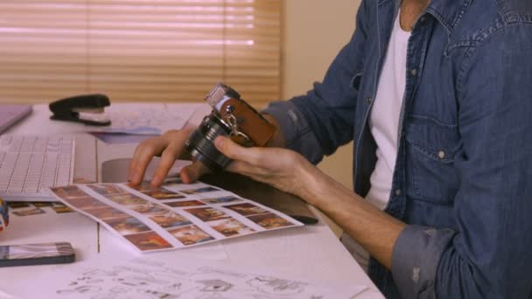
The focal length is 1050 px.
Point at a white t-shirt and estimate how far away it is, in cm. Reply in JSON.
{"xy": [386, 127], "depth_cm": 175.5}
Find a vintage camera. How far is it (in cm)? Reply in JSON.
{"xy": [227, 125], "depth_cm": 158.9}
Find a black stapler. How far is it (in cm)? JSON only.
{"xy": [80, 107], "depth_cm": 226.9}
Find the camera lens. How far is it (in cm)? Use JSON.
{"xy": [207, 142], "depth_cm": 161.1}
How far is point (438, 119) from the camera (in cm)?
158.6
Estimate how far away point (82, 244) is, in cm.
139.1
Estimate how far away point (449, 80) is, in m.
1.55
